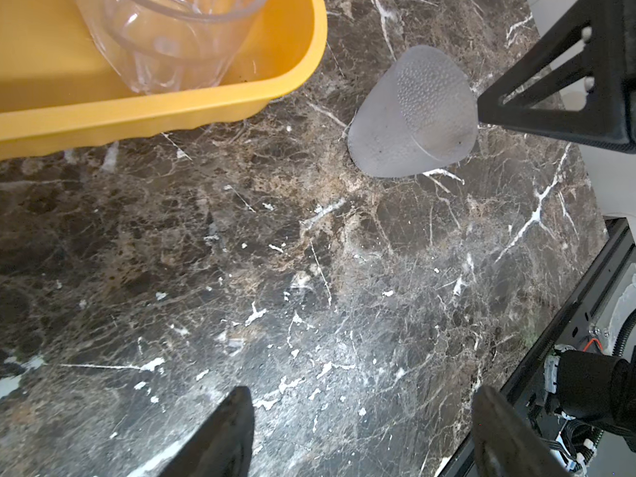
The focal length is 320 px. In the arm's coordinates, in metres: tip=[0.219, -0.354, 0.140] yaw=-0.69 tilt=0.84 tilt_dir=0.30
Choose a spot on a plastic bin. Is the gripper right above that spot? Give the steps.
Plastic bin: at (11, 83)
Going straight down, the gripper lands at: (249, 349)
Error right in the picture: about -0.123 m
Error up in the picture: about 0.127 m
Picture right, in the arm's axes = (cos(yaw), sin(yaw)) = (cos(-0.69), sin(-0.69)) = (0.771, -0.637)
Picture up, in the arm's axes = (-sin(yaw), cos(yaw)) = (0.637, 0.771)
Move = error right * picture right + error up * picture up = -0.123 * (0.771, -0.637) + 0.127 * (0.637, 0.771) = (-0.014, 0.176) m
Target = tip + move = (0.219, -0.354) + (-0.014, 0.176) = (0.205, -0.178) m
Length of the move = sqrt((-0.014)^2 + 0.176^2) = 0.177 m
Lined up (within 0.02 m)? 0.177 >= 0.02, so no
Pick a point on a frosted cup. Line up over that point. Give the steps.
Frosted cup: at (413, 131)
Going straight down, the gripper lands at: (249, 349)
Error right in the picture: about 0.068 m
Error up in the picture: about 0.119 m
Picture right, in the arm's axes = (cos(yaw), sin(yaw)) = (cos(-0.69), sin(-0.69)) = (0.771, -0.637)
Picture up, in the arm's axes = (-sin(yaw), cos(yaw)) = (0.637, 0.771)
Move = error right * picture right + error up * picture up = 0.068 * (0.771, -0.637) + 0.119 * (0.637, 0.771) = (0.128, 0.048) m
Target = tip + move = (0.219, -0.354) + (0.128, 0.048) = (0.347, -0.306) m
Length of the move = sqrt(0.128^2 + 0.048^2) = 0.137 m
Lined up before moving (within 0.02 m)? 0.137 >= 0.02, so no
